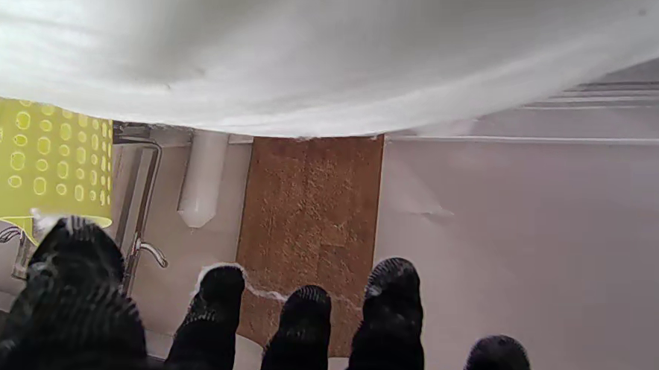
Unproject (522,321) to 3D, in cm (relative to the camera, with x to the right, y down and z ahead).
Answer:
(17.0, 12.3, 38.9)

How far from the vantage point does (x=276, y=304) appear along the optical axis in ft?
1.468

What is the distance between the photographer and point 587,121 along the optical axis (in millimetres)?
417

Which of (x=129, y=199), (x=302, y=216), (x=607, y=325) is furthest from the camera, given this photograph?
(x=129, y=199)

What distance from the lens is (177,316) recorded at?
0.477m

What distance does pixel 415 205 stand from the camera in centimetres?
43.4

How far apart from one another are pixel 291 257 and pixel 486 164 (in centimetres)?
22.0

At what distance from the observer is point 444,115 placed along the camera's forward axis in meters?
0.178

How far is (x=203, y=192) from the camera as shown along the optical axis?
1.659 ft

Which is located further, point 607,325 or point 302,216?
point 302,216

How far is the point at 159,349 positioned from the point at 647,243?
51.0 cm

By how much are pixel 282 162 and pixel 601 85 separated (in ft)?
1.032

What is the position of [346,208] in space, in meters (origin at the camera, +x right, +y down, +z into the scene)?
(0.016, 0.026, 0.451)

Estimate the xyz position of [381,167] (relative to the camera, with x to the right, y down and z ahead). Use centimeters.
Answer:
(5.3, -1.7, 45.1)

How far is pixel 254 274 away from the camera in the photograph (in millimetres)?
463

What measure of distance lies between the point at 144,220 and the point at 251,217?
6.53 inches

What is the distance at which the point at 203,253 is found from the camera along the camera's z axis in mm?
487

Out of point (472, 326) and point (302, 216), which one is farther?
point (302, 216)

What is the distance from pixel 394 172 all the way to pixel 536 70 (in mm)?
302

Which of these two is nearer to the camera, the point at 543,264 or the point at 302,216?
the point at 543,264

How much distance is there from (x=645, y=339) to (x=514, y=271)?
107 mm

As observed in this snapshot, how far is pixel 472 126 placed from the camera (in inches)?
17.26

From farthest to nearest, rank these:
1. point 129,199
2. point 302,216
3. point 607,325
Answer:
point 129,199 > point 302,216 > point 607,325
